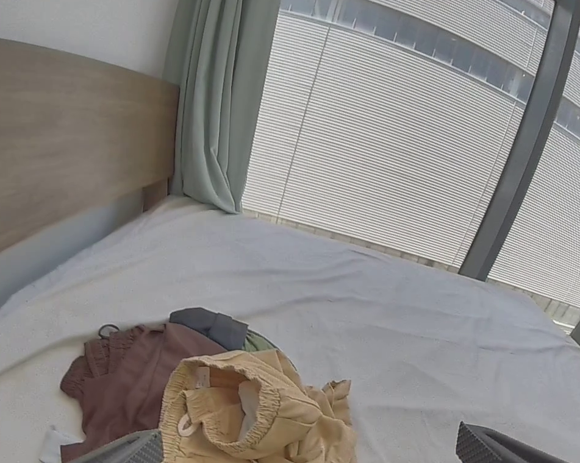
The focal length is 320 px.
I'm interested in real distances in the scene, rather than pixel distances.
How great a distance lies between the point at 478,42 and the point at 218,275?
1576mm

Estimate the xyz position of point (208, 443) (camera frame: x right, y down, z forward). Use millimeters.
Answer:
(-103, 256, 326)

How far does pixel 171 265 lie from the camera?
801 mm

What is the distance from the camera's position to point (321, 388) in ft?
1.750

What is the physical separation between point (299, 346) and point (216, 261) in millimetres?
382

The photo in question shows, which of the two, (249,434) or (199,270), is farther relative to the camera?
(199,270)

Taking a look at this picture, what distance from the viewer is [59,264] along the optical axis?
72.9 cm

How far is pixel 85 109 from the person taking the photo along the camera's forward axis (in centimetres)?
69.5

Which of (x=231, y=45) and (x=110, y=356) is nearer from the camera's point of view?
(x=110, y=356)

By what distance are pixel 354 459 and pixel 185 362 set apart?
0.917 ft

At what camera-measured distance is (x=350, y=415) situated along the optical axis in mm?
480

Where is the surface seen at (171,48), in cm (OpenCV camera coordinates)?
(-47.7, -75.1, 116.9)

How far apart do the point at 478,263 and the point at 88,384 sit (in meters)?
1.722

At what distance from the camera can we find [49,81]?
0.546 meters

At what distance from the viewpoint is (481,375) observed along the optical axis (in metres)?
0.677

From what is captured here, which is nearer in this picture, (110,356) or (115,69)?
(110,356)

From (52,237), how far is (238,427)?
66.9cm

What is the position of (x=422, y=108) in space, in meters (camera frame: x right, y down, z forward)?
(0.607, -0.585, 1.370)

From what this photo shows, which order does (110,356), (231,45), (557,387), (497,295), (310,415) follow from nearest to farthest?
(310,415) → (110,356) → (557,387) → (231,45) → (497,295)

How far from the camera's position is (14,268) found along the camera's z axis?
56.1 cm

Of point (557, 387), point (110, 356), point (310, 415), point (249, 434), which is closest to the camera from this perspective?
point (249, 434)

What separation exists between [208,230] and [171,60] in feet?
2.378

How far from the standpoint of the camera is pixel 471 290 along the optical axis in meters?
1.283
